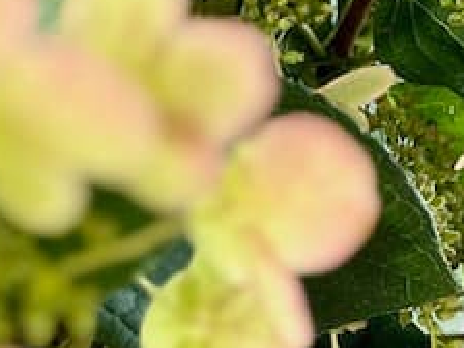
Query: Which would the camera see as farther away: pixel (409, 40) or the pink-tinged petal at (293, 197)?
Result: Pixel (409, 40)
Query: What distance separates the hydrangea bloom at (21, 88) from the camera? (Unit: m)
Result: 0.36 m
Query: What's the depth of pixel (40, 257) in this frame? (Unit: m)
Result: 0.39 m
